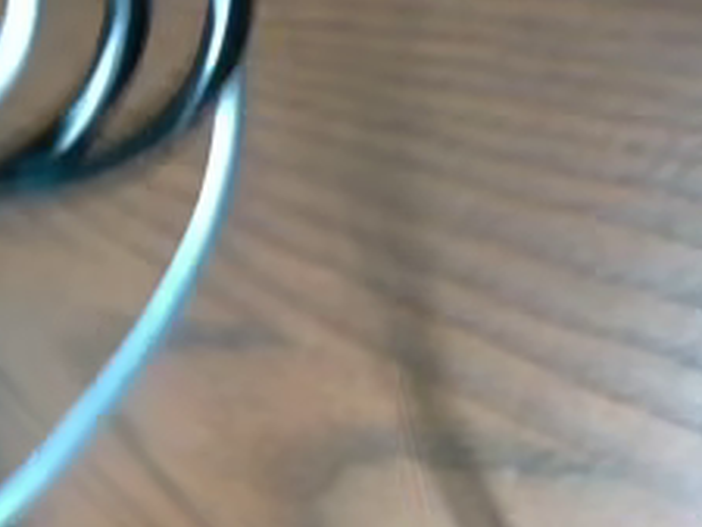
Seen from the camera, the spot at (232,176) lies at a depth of 8 in.
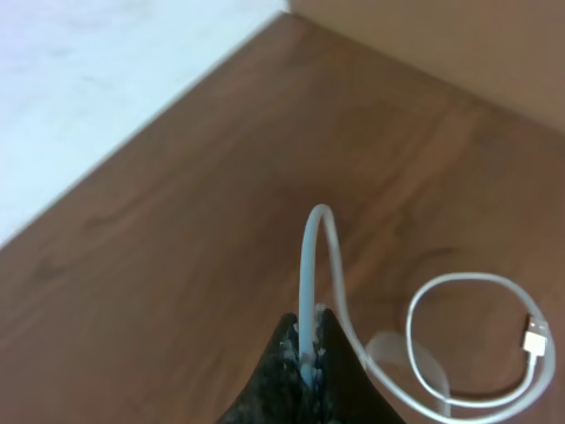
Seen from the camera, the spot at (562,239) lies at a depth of 12 in.
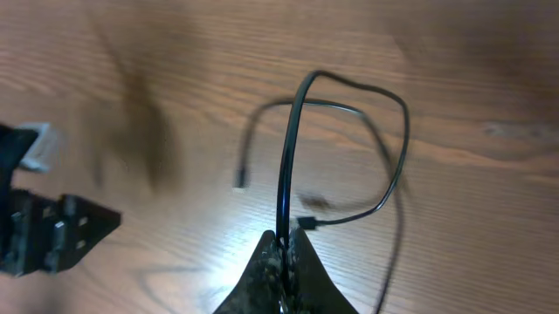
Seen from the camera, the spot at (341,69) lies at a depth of 13 in.
